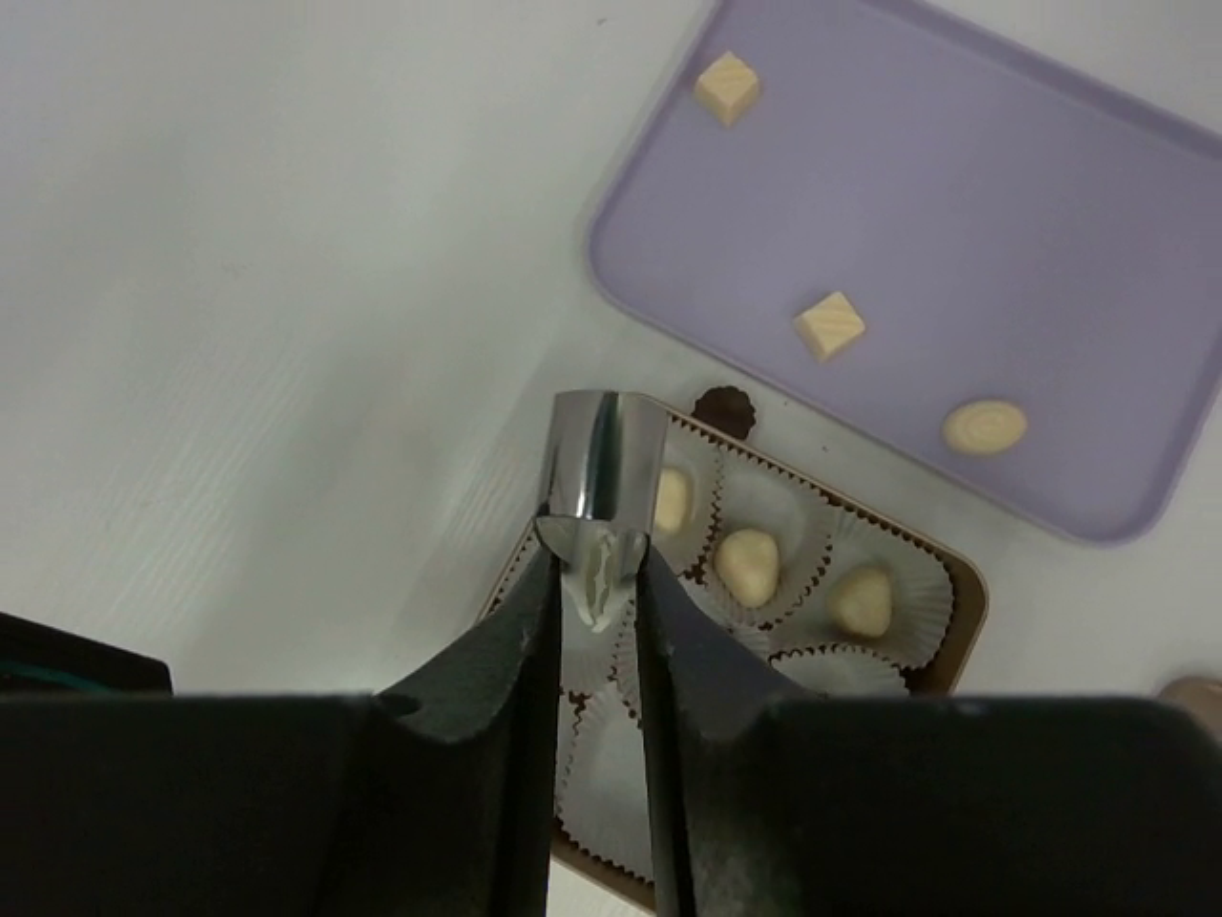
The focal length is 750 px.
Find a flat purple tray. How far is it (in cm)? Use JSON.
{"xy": [1070, 230], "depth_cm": 37.7}
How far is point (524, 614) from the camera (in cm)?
10.7
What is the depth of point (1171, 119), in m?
0.376
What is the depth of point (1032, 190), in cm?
38.0
